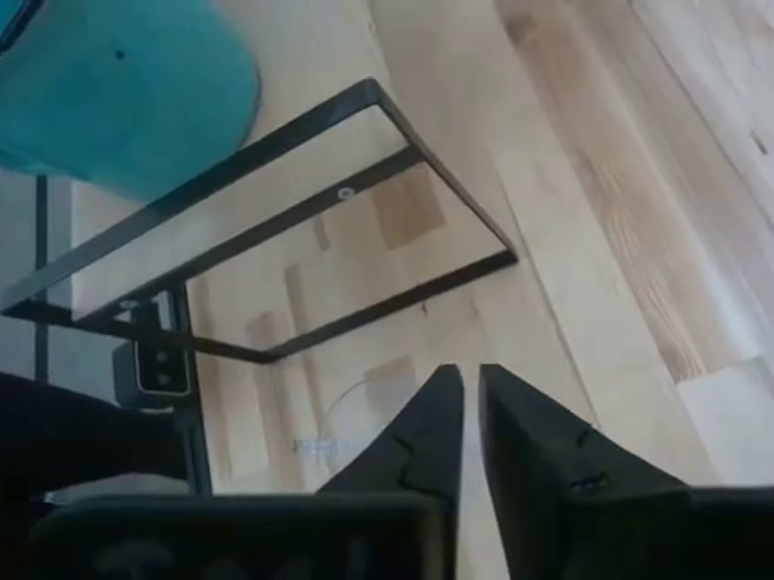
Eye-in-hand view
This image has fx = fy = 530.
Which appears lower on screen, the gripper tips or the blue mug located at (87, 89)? the gripper tips
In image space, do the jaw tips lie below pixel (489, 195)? yes
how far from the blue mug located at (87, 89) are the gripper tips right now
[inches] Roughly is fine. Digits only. 7
